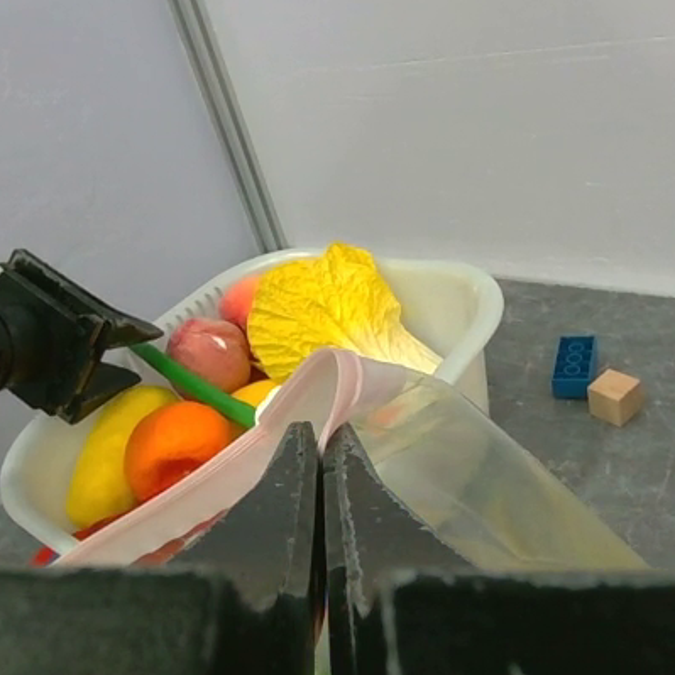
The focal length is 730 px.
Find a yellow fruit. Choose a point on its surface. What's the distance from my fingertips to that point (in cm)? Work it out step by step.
Where the fingertips would meet: pixel (321, 436), depth: about 15.0 cm
Yellow fruit: pixel (102, 496), depth: about 52.0 cm
Forward = object depth - fingertip depth = 52.0 - 15.0 = 37.0 cm
Right of the fingertips: about -16.0 cm
Down from the fingertips: about 8.4 cm
Straight-line distance = sqrt(forward^2 + right^2 + down^2) = sqrt(37.0^2 + (-16.0)^2 + 8.4^2) = 41.2 cm
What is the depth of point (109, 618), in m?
0.033
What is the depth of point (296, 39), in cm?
83.2
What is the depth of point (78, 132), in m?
0.817
